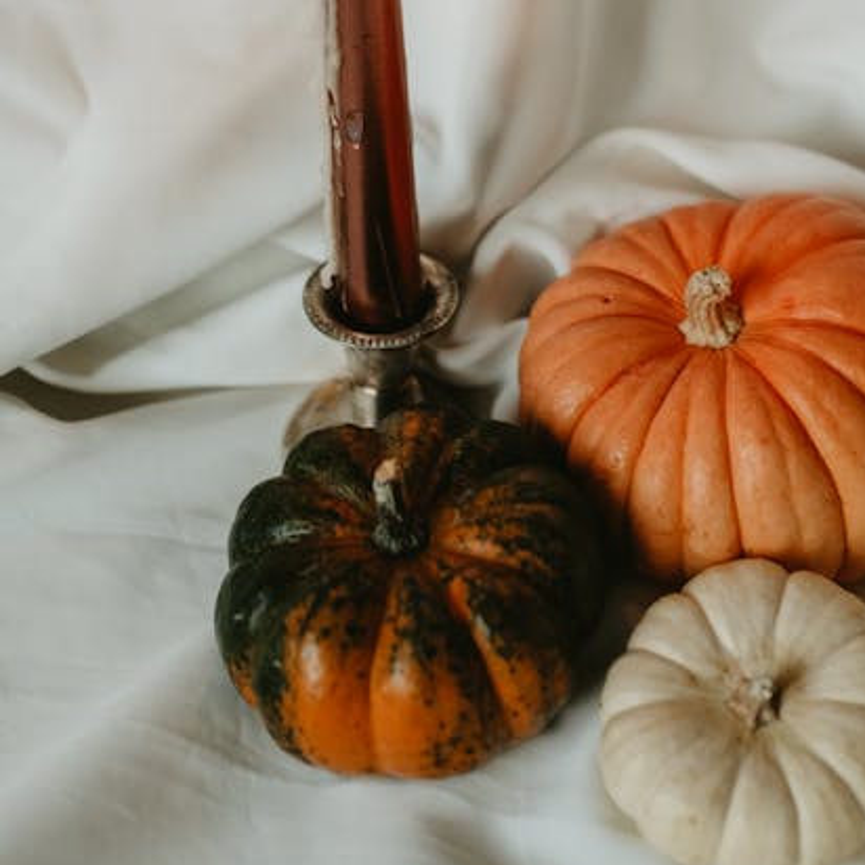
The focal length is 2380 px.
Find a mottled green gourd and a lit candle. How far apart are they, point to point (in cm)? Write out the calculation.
Mottled green gourd: pixel (410, 593), depth ≈ 57.3 cm
Lit candle: pixel (366, 78), depth ≈ 59.7 cm
Gap in the image plane ≈ 12.6 cm
Depth gap = 59.7 - 57.3 = 2.4 cm
Total distance = √(gap in the image plane² + depth gap²) = √(12.6² + 2.4²) = 12.8 cm
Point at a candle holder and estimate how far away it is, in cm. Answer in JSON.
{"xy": [374, 357], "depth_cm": 65.0}
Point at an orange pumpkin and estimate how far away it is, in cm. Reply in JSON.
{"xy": [756, 387], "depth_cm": 60.5}
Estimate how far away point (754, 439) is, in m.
0.599
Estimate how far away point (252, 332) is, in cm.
70.0
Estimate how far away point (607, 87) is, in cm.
69.5
